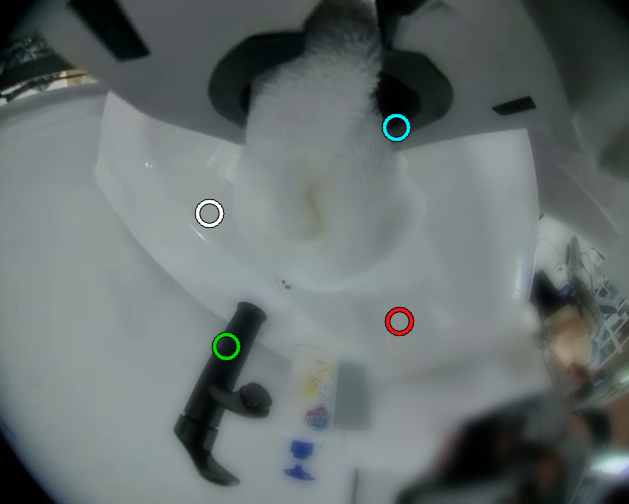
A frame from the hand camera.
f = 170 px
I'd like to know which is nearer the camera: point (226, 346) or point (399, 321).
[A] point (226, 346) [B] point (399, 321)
[A] point (226, 346)
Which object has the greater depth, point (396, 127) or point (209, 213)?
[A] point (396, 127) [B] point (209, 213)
[B] point (209, 213)
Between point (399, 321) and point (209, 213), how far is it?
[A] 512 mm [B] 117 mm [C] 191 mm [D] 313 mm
[D] 313 mm
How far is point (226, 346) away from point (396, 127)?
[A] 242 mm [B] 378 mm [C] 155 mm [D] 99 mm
[A] 242 mm
